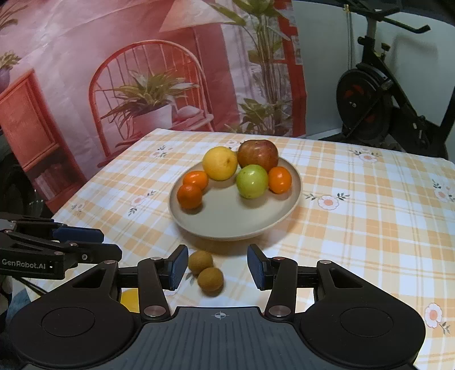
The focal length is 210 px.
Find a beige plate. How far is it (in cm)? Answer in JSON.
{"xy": [226, 216], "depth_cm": 29.5}
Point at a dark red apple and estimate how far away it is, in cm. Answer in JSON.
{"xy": [253, 152], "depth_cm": 30.9}
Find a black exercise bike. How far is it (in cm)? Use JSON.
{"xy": [367, 89], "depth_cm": 86.1}
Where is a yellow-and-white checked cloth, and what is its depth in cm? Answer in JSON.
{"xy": [376, 212], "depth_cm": 23.6}
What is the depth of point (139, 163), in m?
0.497
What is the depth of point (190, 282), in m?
0.233
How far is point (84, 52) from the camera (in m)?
0.444
